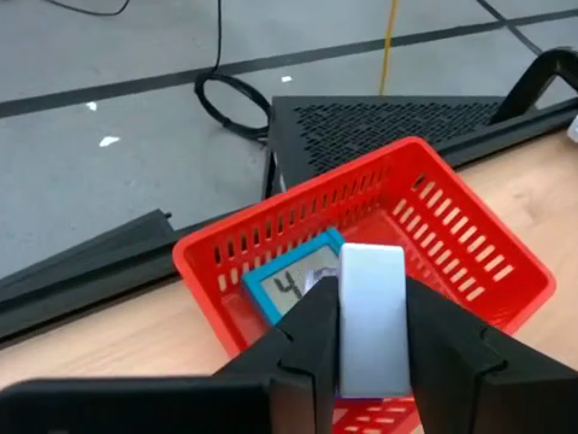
Operator: Is the camera closer to the spot at pixel (172, 359) than to the spot at pixel (98, 97)? Format: JSON
Robot: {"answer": true}
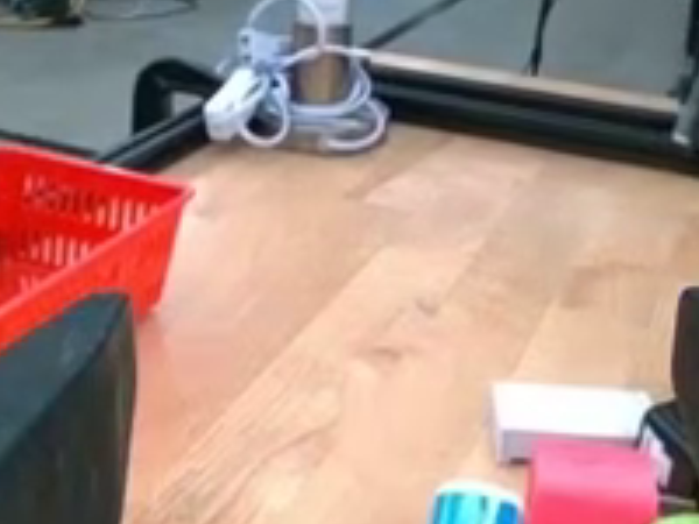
Operator: Is the camera closer to the spot at pixel (179, 5) than to the spot at pixel (595, 176)? Format: JSON
Robot: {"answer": false}
